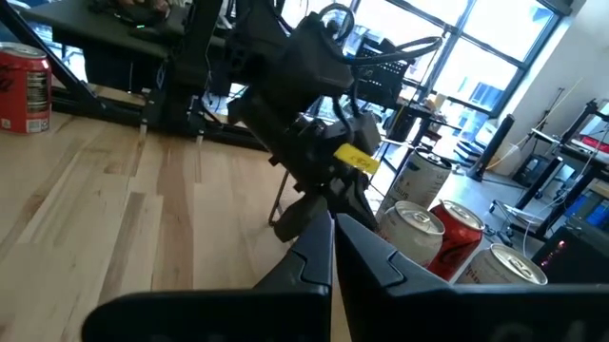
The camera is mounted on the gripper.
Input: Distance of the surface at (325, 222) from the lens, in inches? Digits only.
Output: 3.7
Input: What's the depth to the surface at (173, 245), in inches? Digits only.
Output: 15.3
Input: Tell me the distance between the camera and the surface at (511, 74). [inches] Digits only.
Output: 183.2
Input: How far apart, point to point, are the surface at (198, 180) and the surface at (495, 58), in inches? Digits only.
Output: 203.5
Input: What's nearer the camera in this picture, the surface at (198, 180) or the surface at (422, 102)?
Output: surface at (198, 180)
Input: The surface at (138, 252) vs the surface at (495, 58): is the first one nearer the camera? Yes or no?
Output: yes
